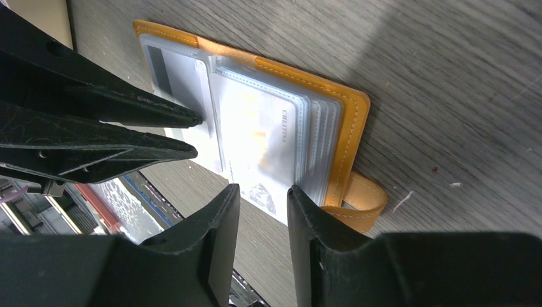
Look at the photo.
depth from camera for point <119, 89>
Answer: 149 millimeters
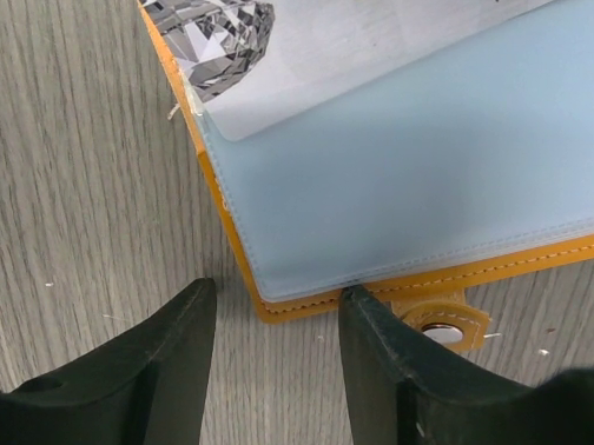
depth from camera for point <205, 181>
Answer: 136 millimeters
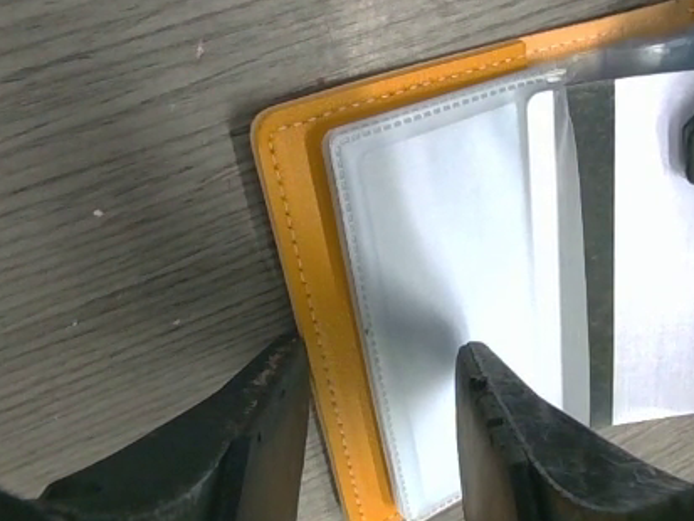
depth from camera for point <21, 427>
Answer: 137 millimeters
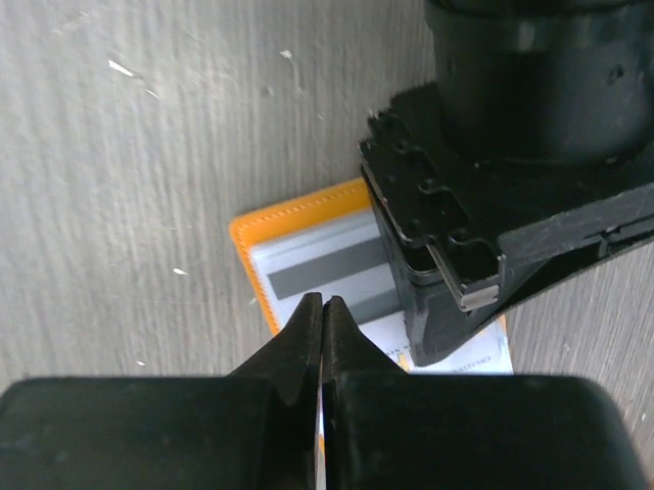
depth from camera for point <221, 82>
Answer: 159 millimeters
